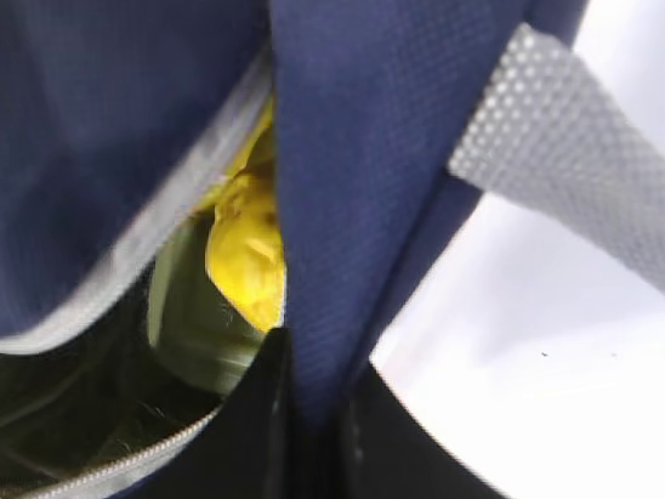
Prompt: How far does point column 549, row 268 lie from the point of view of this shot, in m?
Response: 0.304 meters.

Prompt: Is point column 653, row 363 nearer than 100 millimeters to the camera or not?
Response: No.

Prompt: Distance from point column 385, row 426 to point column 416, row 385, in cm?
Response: 24.9 centimeters.

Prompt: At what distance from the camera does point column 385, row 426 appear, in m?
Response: 0.082 meters.

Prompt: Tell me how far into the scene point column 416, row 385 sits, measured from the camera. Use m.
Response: 0.324 meters.

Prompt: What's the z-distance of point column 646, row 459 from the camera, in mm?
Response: 299 millimeters.

